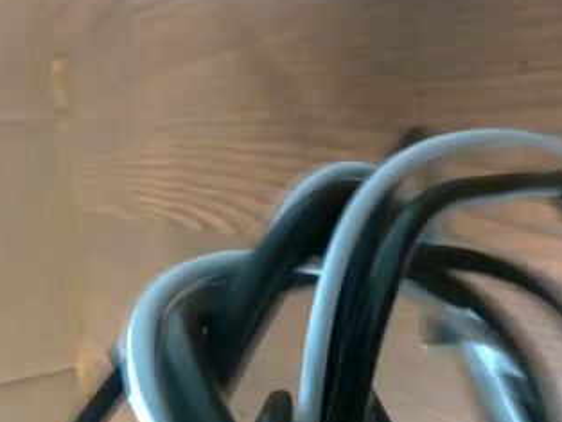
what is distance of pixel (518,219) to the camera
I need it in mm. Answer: Looks like 247 mm.
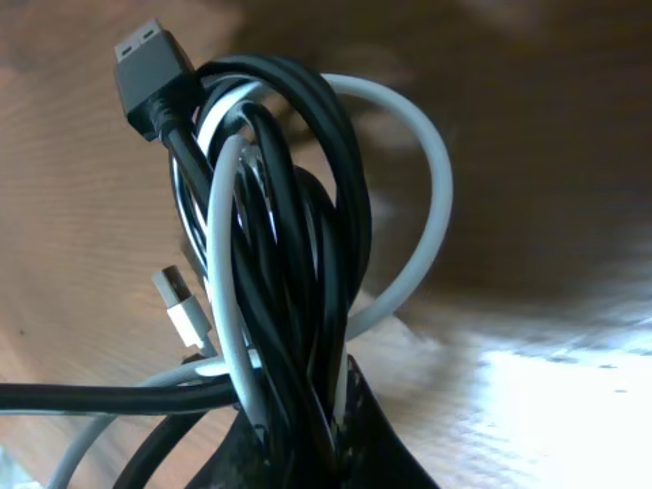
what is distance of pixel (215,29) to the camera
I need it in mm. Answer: Looks like 105 mm.
